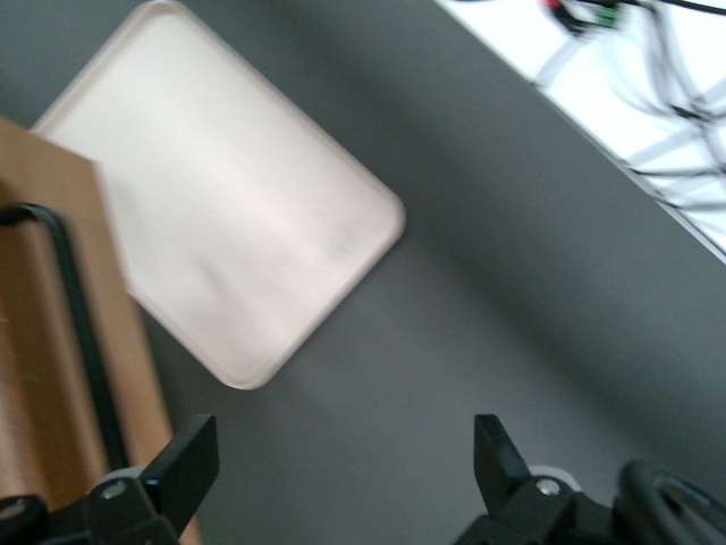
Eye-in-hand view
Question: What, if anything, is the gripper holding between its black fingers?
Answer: The gripper isn't holding anything.

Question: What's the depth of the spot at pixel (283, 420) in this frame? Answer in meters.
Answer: 0.474 m

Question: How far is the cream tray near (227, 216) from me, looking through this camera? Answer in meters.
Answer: 0.482 m

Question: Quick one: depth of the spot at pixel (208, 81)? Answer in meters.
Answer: 0.487 m

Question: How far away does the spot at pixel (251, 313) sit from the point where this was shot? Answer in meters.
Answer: 0.477 m

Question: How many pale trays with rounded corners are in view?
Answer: There is one pale tray.

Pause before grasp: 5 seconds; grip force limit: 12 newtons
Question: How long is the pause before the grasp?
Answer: 5 seconds

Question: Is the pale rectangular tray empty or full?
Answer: Empty

